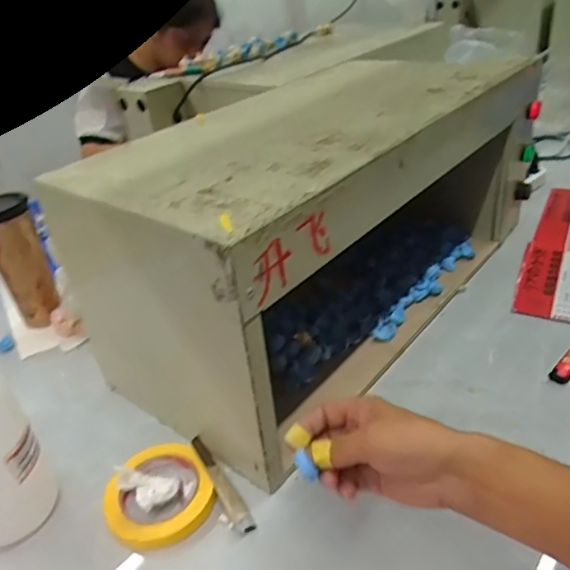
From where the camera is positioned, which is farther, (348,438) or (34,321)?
(34,321)

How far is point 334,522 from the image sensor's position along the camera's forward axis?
495 millimetres

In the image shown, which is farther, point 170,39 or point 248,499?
point 170,39

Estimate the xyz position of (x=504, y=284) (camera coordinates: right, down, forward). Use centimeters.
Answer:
(32.7, -0.1, 79.3)

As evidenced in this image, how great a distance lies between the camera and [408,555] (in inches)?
17.98

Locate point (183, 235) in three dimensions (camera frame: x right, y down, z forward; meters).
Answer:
(-0.078, -0.038, 0.409)

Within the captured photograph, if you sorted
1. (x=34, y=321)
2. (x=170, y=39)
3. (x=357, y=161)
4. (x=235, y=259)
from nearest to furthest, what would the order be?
1. (x=235, y=259)
2. (x=357, y=161)
3. (x=34, y=321)
4. (x=170, y=39)

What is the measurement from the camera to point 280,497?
20.43 inches

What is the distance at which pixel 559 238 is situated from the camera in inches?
32.34

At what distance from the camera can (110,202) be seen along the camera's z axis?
46.2 centimetres

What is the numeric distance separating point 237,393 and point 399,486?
0.153 meters

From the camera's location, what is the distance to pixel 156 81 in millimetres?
878

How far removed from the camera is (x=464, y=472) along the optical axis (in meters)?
0.399

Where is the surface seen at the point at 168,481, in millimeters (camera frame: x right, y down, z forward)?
(-114, 192, 521)

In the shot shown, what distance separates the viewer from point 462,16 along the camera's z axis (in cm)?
146.4

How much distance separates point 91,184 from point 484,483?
1.380 feet

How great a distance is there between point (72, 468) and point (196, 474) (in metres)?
0.142

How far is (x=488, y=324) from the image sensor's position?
70.8 centimetres

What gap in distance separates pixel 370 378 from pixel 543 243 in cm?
38.5

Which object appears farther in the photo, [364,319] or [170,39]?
[170,39]

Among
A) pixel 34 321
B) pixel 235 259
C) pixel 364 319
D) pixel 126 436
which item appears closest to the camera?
pixel 235 259

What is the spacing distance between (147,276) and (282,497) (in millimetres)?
251

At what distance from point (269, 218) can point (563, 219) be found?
25.93 inches
